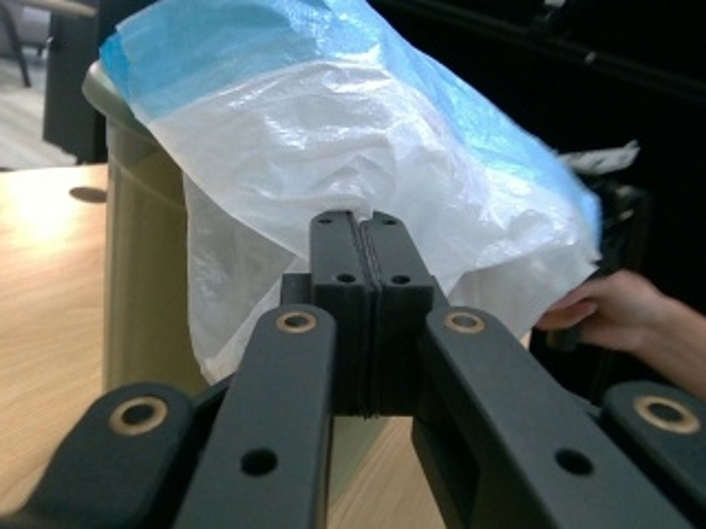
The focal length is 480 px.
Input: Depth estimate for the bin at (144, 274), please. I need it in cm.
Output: 18.5 centimeters.
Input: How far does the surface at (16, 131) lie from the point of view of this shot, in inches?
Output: 91.4 inches.
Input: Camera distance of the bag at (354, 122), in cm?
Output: 14.2 centimeters.
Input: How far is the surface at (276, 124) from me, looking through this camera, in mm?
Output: 139 millimeters.
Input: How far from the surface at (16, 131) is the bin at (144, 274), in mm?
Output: 2772 millimeters.
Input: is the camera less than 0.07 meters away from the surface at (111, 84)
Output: No.
